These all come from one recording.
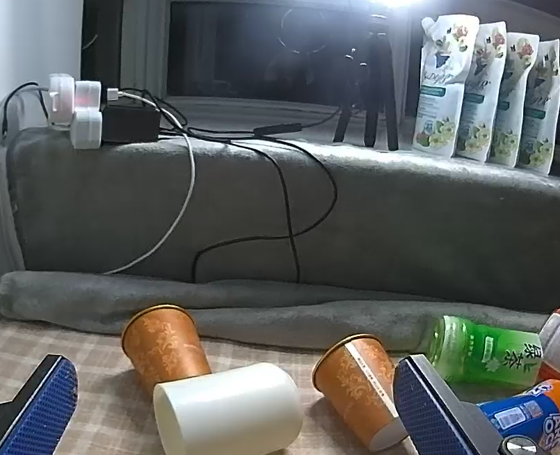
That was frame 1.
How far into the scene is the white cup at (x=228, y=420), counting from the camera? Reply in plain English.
26.1 centimetres.
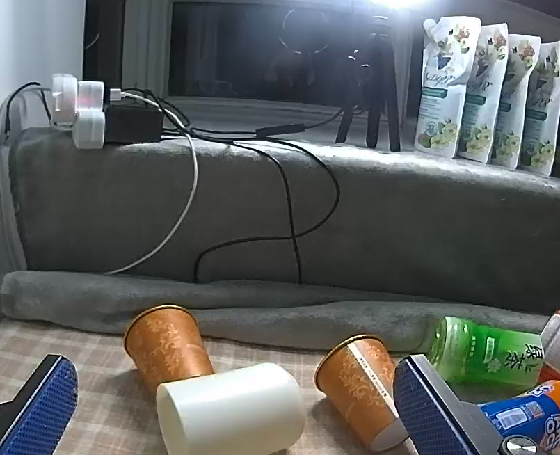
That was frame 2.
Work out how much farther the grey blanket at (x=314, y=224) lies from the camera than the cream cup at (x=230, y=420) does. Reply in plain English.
Close to 19.6 centimetres.
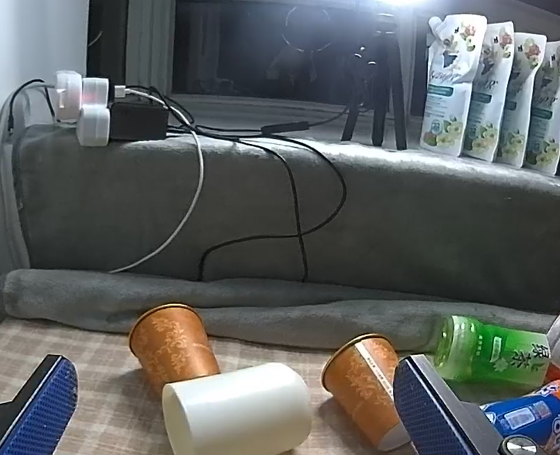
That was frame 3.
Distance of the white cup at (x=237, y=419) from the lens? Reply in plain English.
About 25.9 centimetres.
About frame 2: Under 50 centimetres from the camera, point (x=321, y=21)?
No.
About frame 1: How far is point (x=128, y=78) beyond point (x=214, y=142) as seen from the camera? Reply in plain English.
By about 60.7 centimetres.
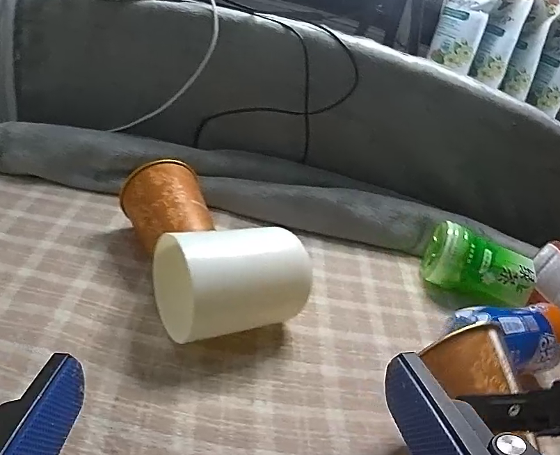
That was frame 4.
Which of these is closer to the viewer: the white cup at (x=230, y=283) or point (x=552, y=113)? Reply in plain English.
The closer one is the white cup at (x=230, y=283).
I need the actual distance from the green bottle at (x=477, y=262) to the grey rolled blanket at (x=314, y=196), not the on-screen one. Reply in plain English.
17.9 centimetres or so.
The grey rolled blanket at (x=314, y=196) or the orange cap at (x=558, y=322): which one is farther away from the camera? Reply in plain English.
I'd go with the grey rolled blanket.
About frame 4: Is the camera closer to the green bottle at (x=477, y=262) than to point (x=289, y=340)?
No.
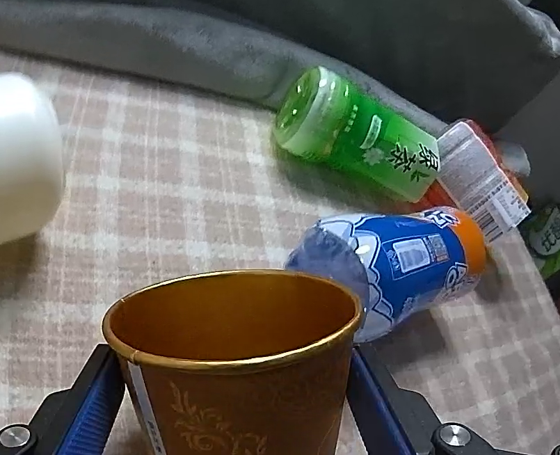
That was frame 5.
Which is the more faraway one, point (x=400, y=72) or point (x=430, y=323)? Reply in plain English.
Point (x=400, y=72) is further away.
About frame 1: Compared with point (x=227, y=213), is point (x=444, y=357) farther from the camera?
No.
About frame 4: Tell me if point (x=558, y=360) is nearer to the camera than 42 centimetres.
Yes.
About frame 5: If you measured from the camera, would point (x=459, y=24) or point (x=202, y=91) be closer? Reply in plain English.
The nearer one is point (x=202, y=91).
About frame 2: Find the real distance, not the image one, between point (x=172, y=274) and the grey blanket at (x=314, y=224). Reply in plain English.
Looks like 17.1 centimetres.
